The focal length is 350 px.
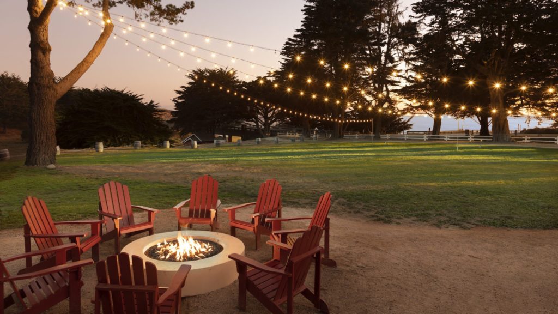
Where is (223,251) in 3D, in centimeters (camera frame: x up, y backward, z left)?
(-114, -423, 68)

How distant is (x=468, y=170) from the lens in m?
14.3

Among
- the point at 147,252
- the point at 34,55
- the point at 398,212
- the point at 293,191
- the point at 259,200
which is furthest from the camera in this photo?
the point at 34,55

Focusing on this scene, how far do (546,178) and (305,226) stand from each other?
34.0 feet

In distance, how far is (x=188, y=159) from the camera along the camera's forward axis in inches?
769

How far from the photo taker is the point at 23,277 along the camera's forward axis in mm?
2738

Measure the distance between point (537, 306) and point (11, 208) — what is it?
9.52 m

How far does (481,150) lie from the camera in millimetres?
25391

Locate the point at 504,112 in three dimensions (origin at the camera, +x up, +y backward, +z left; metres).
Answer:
(4.36, -33.78, -21.87)

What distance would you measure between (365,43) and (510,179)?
33025 mm

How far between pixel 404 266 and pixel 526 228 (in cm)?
344

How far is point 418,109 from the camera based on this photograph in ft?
145

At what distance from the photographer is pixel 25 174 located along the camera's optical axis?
1234cm

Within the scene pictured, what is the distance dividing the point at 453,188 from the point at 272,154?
14627 millimetres

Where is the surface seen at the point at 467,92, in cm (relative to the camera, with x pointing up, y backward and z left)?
(668, -3603, -1954)

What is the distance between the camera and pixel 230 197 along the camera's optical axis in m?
9.04

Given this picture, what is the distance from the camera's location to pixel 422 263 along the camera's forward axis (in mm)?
4711

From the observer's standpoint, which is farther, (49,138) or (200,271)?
(49,138)

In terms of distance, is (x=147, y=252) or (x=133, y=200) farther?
(x=133, y=200)

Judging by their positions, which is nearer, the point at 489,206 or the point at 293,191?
the point at 489,206

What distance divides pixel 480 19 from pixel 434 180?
27.1m

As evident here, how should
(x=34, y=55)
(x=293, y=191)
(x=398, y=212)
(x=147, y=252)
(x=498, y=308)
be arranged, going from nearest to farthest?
1. (x=498, y=308)
2. (x=147, y=252)
3. (x=398, y=212)
4. (x=293, y=191)
5. (x=34, y=55)

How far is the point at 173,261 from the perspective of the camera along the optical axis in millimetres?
3889
